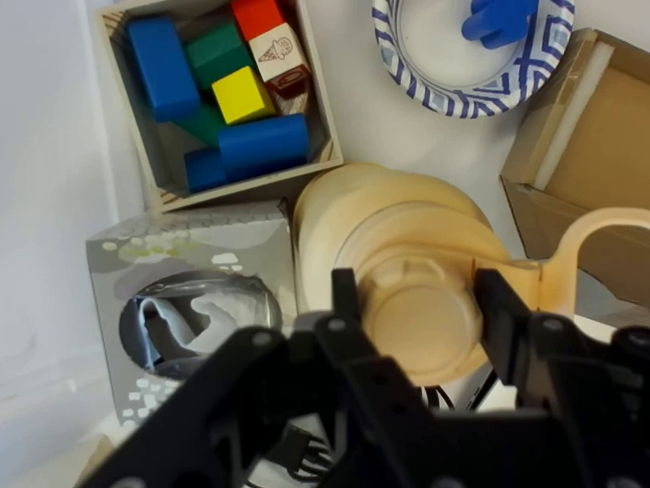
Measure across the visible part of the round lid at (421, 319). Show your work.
Physical span ≈ 4.4 cm
Endpoints: (391, 259), (451, 378)
Span in pixels = √((451 - 391)² + (378 - 259)²) = 133 px
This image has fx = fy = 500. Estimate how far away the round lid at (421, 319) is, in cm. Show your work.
Depth = focal length · physical span / span in pixels = 500 · 4.4 / 133 = 16.5 cm
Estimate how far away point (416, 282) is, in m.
0.16
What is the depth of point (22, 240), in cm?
34.5
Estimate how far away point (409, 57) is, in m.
0.40
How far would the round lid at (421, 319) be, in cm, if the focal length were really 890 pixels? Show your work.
Depth = focal length · physical span / span in pixels = 890 · 4.4 / 133 = 29.4 cm
